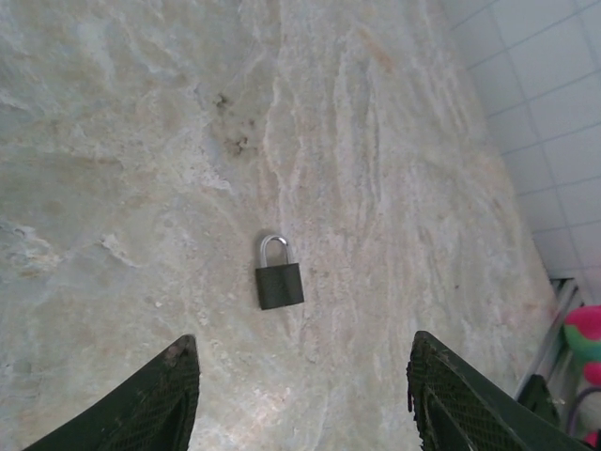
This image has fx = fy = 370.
Prompt: I need to know which of the spot at pixel (477, 332) and the spot at pixel (24, 428) is farther from the camera.
Options: the spot at pixel (24, 428) | the spot at pixel (477, 332)
Response: the spot at pixel (477, 332)

Prompt: I need to know which of the spot at pixel (293, 401) and the spot at pixel (30, 397) is farther from the camera.
Options: the spot at pixel (293, 401) | the spot at pixel (30, 397)
Response: the spot at pixel (293, 401)

Prompt: I need to know which of the spot at pixel (485, 435) and the spot at pixel (40, 430) is farther from the camera.
Options: the spot at pixel (485, 435) | the spot at pixel (40, 430)
Response: the spot at pixel (40, 430)

Prompt: What's the distance from my viewpoint to the spot at pixel (121, 349)?
Options: 0.095 metres | 0.197 metres
Response: 0.197 metres

Prompt: How much is the distance from the spot at pixel (30, 397) to the spot at pixel (24, 428)?
Response: 0.013 metres

Prompt: how far the spot at pixel (121, 349) from the spot at pixel (293, 401)
Options: 0.209 metres | 0.119 metres | 0.367 metres | 0.068 metres
Response: 0.119 metres

